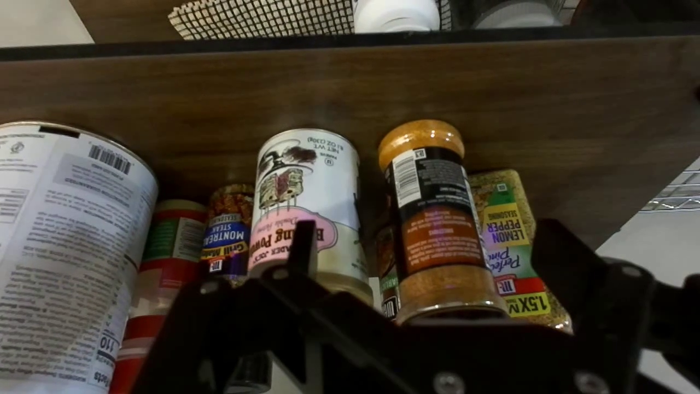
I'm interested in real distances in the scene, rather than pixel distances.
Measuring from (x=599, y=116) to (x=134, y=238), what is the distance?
0.948ft

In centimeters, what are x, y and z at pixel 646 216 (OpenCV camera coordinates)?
(41.7, 2.6, 57.1)

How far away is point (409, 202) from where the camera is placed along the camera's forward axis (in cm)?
21.5

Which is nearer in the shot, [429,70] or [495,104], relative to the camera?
[429,70]

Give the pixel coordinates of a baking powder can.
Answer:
(309, 197)

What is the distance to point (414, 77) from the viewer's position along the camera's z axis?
0.21 meters

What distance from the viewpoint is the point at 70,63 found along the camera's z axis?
0.20 meters

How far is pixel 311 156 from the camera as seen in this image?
0.23 metres

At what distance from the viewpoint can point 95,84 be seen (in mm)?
206

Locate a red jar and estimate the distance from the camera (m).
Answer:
(175, 247), 0.270 m

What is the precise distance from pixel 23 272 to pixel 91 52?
0.11 metres

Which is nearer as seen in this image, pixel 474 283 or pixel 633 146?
pixel 474 283

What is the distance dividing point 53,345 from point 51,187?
79mm

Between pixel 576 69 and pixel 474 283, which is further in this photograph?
pixel 576 69

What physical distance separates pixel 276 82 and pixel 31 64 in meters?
0.12

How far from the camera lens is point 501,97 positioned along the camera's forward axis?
0.23 meters

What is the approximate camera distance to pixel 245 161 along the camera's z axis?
0.870ft

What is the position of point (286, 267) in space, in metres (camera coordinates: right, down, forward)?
(-0.020, 0.020, 0.117)

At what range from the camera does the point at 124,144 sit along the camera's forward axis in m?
0.24

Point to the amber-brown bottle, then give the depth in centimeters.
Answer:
(437,219), 20.4 centimeters
